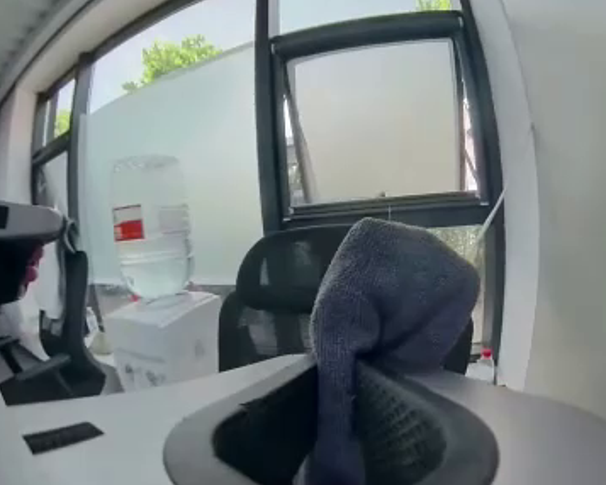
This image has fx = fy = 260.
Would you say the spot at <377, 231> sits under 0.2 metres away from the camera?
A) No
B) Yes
B
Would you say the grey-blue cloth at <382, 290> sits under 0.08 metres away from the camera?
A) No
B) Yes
A
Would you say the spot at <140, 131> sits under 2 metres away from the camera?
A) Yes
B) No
A
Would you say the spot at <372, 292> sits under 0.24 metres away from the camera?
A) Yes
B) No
A
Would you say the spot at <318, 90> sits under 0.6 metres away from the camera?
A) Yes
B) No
B
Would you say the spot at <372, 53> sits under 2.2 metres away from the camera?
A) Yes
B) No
A
